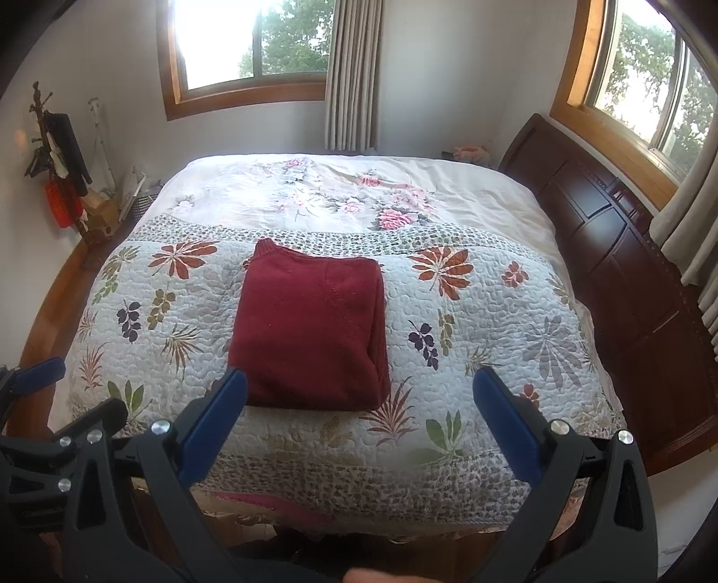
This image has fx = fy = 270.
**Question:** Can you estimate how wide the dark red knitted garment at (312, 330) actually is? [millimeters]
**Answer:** 239 mm

